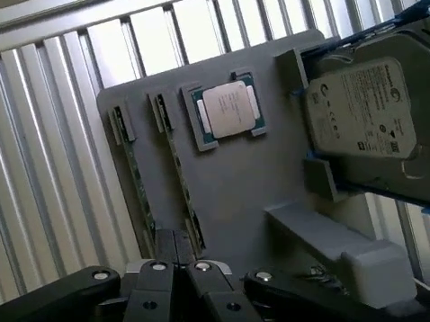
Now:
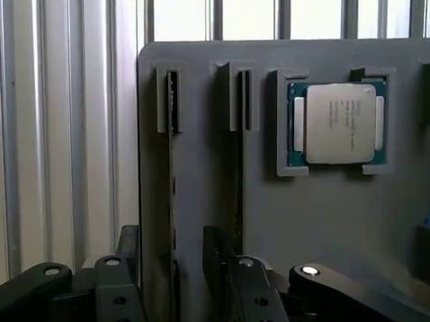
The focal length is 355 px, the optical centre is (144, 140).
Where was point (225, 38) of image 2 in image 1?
[147, 74]
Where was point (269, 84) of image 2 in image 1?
[181, 96]
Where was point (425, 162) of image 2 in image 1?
[295, 117]
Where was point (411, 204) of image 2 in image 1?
[294, 146]
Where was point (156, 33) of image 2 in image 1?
[104, 83]
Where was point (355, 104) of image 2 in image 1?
[234, 95]
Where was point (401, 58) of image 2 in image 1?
[261, 57]
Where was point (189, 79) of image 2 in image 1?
[131, 106]
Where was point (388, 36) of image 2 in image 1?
[251, 44]
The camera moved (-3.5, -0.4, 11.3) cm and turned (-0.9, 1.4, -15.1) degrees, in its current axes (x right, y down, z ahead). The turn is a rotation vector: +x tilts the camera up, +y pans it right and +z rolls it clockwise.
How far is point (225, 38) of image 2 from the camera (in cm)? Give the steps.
Match in image 1: (147, 74)
Lens distortion: small
Corrected for the turn = (147, 74) rotated by (0.9, -1.4, 15.1) degrees = (156, 70)
Disparity in x = 156 - 225 = -69 px
Pixels from centre = 156 - 144 = 12 px
Depth = (focal length × move right - pixels from centre × move ahead) / disparity = (355 × (-3.5) - 12 × 11.3) / (-69) = (-1242.5 - 135.6) / (-69) = -1378.1 / (-69) = 20.0 cm
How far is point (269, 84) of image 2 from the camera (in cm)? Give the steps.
Match in image 1: (181, 96)
Lens distortion: small
Corrected for the turn = (181, 96) rotated by (0.9, -1.4, 15.1) degrees = (183, 101)
Disparity in x = 183 - 269 = -86 px
Pixels from centre = 183 - 144 = 39 px
Depth = (focal length × move right - pixels from centre × move ahead) / disparity = (355 × (-3.5) - 39 × 11.3) / (-86) = (-1242.5 - 440.7) / (-86) = -1683.2 / (-86) = 19.6 cm
